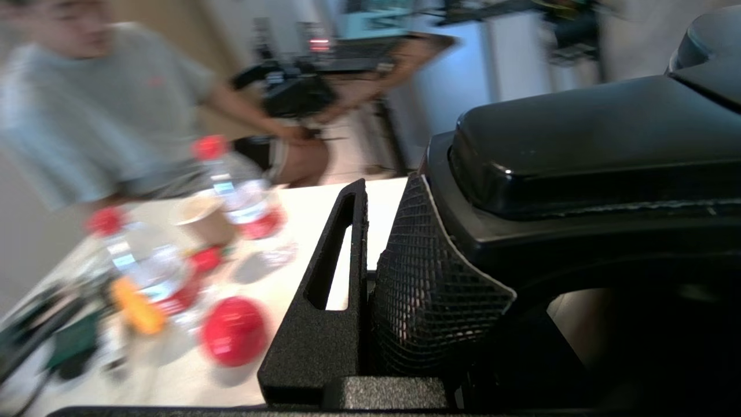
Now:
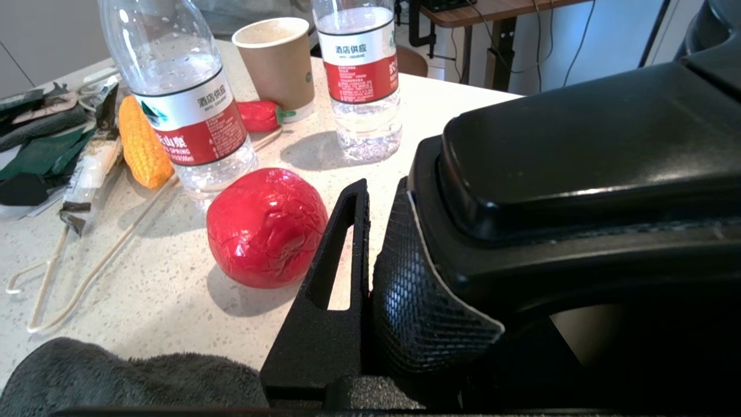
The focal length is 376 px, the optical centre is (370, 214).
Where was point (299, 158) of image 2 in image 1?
[244, 276]
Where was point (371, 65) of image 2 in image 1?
[266, 217]
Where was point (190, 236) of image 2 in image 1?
[190, 354]
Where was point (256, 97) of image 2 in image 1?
[203, 242]
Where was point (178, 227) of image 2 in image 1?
[182, 351]
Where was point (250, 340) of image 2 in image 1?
[244, 397]
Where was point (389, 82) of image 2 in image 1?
[282, 218]
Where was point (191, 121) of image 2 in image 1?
[174, 290]
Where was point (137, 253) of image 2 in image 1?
[161, 377]
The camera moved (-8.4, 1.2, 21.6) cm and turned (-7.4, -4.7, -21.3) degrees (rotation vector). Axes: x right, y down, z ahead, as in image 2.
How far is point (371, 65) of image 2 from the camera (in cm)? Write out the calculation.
Match in image 1: (266, 217)
Lens distortion: small
Corrected for the turn = (266, 217) rotated by (7.4, 4.7, 21.3) degrees = (312, 137)
Disparity in y = 137 - 65 = 72 px
Pixels from centre = 137 - 214 = -77 px
Depth = (focal length · move down - pixels from centre · move ahead) / disparity = (376 · 1.2 - (-77) · 21.6) / 72 = (451.2 - (-1663.2)) / 72 = 2114.4 / 72 = 29.4 cm
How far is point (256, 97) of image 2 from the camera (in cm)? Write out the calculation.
Match in image 1: (203, 242)
Lens distortion: small
Corrected for the turn = (203, 242) rotated by (7.4, 4.7, 21.3) degrees = (247, 139)
Disparity in y = 139 - 97 = 42 px
Pixels from centre = 139 - 214 = -75 px
Depth = (focal length · move down - pixels from centre · move ahead) / disparity = (376 · 1.2 - (-75) · 21.6) / 42 = (451.2 - (-1620)) / 42 = 2071.2 / 42 = 49.3 cm
